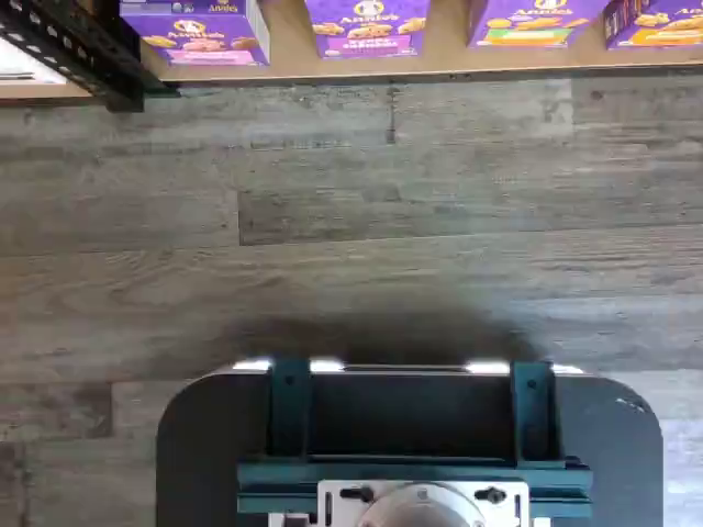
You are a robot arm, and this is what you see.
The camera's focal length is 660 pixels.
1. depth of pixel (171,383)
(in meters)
~1.00 meters.
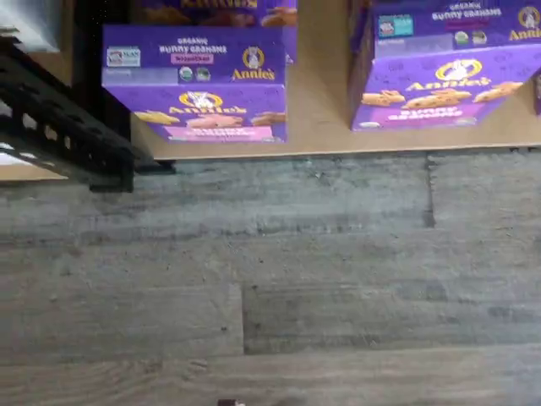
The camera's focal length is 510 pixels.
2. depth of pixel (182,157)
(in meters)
~0.58 meters.
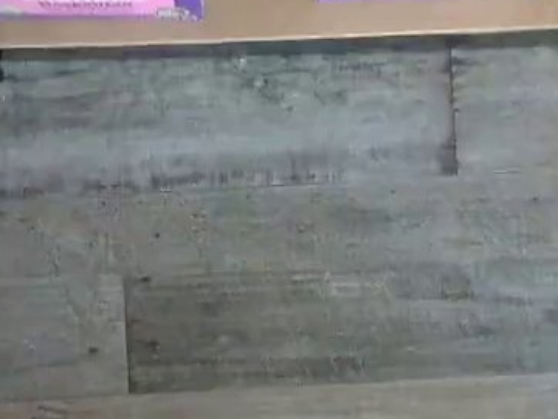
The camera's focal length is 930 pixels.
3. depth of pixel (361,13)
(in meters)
~0.61 meters.
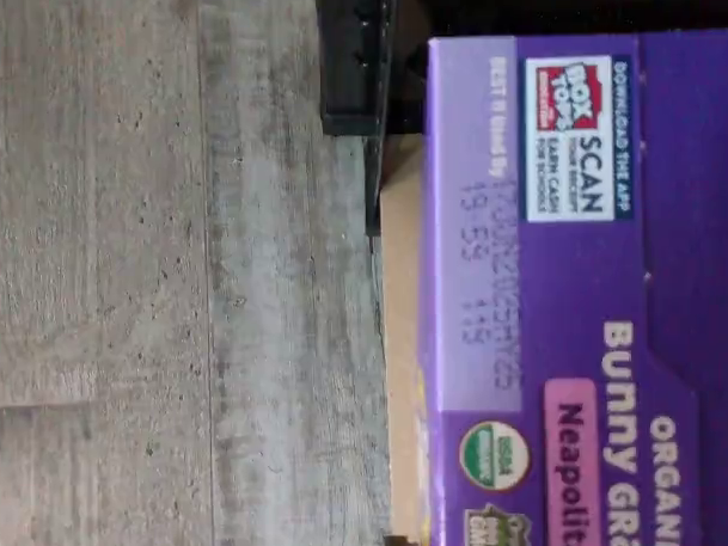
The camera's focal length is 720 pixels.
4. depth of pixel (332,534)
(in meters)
~0.37 meters.
